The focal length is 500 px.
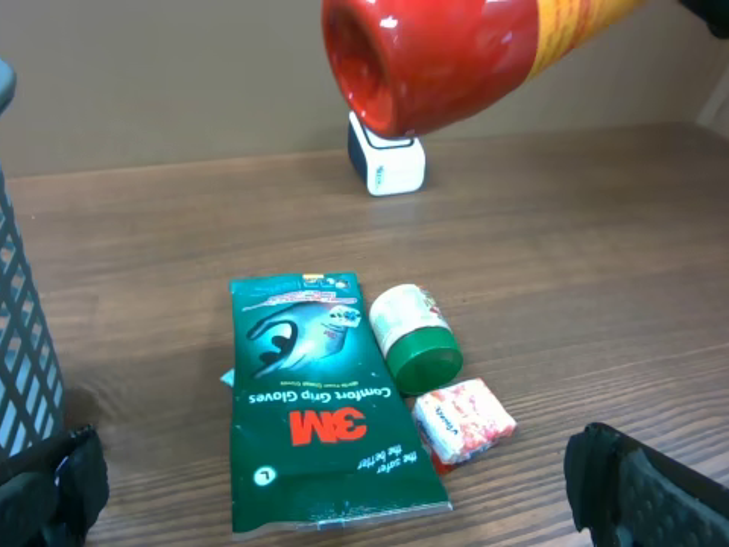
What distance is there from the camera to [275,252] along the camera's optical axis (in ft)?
1.955

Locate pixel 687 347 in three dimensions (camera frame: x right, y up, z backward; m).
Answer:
(0.342, -0.078, -0.533)

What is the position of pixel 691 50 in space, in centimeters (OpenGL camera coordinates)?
(59.6, 40.6, -91.7)

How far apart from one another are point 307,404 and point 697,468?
0.336 m

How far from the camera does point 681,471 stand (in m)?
0.073

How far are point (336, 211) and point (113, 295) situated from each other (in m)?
0.300

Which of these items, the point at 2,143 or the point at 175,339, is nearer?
the point at 175,339

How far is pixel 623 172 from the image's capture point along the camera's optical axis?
2.734 ft

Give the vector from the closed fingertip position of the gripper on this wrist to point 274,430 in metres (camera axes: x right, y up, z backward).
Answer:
(-0.061, -0.080, -0.259)

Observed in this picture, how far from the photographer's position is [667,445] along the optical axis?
1.443 ft

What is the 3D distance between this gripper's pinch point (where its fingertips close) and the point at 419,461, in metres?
0.275

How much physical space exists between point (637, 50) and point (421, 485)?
0.880 metres

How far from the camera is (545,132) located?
3.033ft

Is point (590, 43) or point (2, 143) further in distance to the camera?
point (590, 43)

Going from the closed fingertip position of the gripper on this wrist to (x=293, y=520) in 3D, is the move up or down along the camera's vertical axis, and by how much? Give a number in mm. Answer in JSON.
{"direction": "down", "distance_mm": 117}

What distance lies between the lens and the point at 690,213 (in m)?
0.747

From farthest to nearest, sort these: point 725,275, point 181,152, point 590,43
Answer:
point 590,43, point 181,152, point 725,275

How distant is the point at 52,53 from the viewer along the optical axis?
599mm

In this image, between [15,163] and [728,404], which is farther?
[15,163]

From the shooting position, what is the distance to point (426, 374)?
434 mm

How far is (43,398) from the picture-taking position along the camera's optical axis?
33.5cm

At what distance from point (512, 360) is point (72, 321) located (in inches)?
17.57

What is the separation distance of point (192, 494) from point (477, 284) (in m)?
0.373

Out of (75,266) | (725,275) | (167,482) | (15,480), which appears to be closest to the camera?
(15,480)

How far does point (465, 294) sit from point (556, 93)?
1.691 ft

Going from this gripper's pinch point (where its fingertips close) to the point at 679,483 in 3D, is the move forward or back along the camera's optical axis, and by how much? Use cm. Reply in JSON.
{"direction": "back", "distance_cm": 2.4}

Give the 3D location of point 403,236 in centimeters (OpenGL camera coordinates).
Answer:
(4.9, 4.8, -64.5)
